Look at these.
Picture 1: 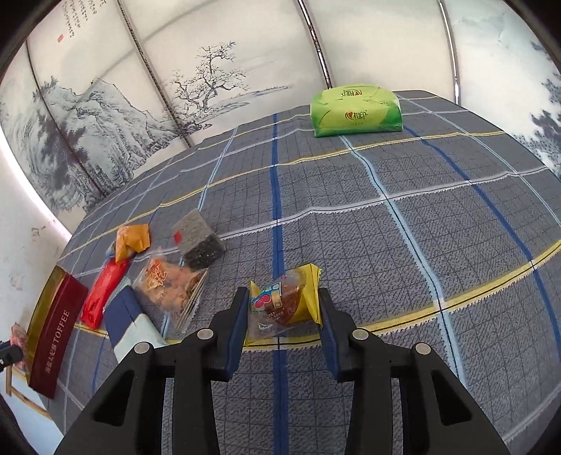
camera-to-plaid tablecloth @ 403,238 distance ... 14.5 cm
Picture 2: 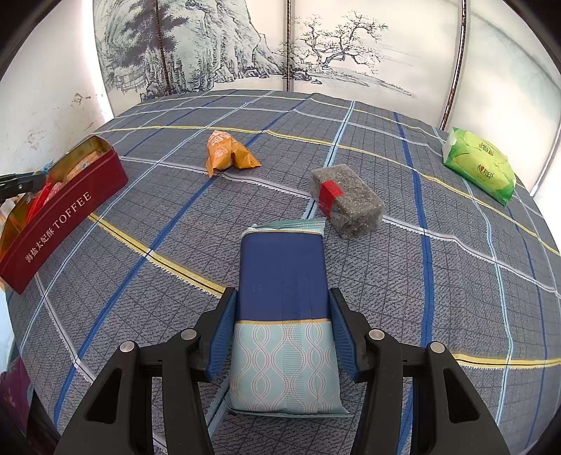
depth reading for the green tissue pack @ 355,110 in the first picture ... 25.1 cm
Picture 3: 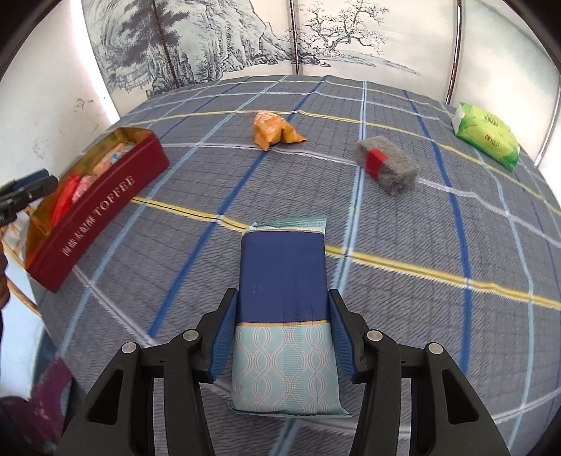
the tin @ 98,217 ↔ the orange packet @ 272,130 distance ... 21.7 cm
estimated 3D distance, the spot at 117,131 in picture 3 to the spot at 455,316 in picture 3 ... 50.1 cm
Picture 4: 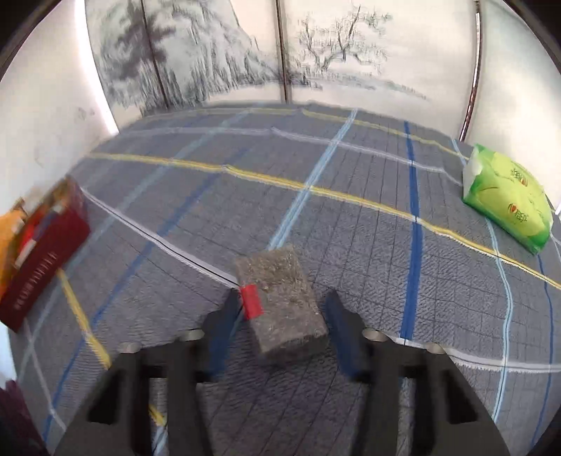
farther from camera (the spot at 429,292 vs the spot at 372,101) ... the spot at 372,101
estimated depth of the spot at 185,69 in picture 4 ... 52.0 cm
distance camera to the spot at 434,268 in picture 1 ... 11.9 cm
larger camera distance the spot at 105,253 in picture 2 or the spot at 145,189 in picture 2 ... the spot at 145,189 in picture 2
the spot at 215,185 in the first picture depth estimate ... 29.8 cm
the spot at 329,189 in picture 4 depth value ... 19.8 cm
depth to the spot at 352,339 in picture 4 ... 7.4 cm
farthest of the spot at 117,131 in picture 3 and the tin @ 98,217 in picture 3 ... the spot at 117,131 in picture 3
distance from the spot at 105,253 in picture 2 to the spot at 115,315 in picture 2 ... 6.8 cm
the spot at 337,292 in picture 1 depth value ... 13.4 cm
